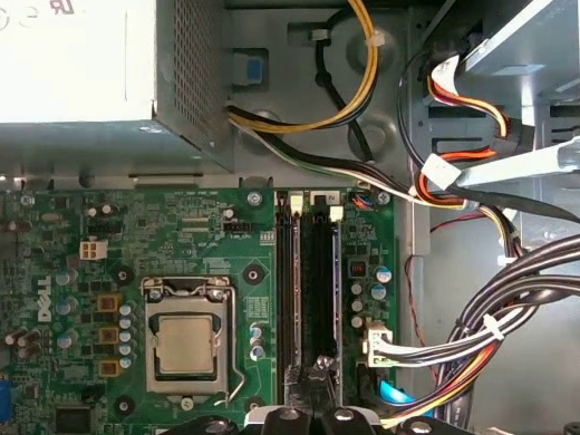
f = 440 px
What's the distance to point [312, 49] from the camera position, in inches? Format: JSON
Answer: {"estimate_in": 10.4}
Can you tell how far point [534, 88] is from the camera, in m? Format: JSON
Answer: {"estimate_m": 0.223}
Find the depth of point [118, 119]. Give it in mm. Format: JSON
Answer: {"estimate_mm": 111}
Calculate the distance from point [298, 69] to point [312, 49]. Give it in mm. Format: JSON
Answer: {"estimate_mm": 15}
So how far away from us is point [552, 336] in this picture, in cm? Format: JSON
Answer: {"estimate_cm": 27.4}
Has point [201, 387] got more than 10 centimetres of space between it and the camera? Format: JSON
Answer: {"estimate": true}
